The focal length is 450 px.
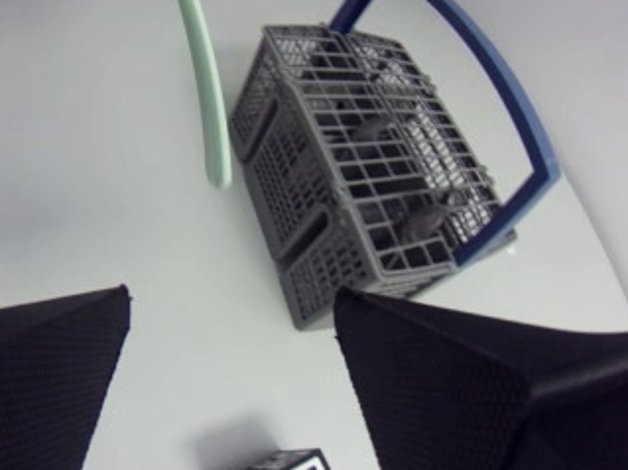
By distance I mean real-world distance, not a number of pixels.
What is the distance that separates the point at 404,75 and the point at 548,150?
0.176 metres

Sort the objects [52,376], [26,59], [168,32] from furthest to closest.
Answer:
[168,32] → [26,59] → [52,376]

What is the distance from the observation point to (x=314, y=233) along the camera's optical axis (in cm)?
31.3

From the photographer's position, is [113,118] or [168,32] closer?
[113,118]

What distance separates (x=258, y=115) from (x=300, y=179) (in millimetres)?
72

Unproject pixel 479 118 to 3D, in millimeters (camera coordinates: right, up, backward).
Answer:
(253, 165, -626)

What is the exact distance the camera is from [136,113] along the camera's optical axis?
374 millimetres

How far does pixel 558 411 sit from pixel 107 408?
0.280 metres

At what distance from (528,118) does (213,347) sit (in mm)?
252

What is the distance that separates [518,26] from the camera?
69.5 centimetres

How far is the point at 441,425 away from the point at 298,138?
0.257 metres

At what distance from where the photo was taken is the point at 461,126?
1.934ft

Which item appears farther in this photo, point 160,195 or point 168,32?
point 168,32

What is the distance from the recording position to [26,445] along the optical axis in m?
0.058

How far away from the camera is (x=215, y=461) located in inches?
10.68

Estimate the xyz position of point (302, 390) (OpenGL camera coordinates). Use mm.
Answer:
(-6, -117, -322)

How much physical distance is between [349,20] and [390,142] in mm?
117

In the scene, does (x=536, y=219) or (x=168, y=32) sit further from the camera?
(x=536, y=219)

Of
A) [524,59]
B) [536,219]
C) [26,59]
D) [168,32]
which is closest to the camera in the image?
[26,59]

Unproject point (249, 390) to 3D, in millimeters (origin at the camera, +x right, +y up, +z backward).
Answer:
(-43, -112, -305)

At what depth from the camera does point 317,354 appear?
34.2 centimetres

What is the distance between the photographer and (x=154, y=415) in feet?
0.881

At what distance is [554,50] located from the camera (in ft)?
2.127
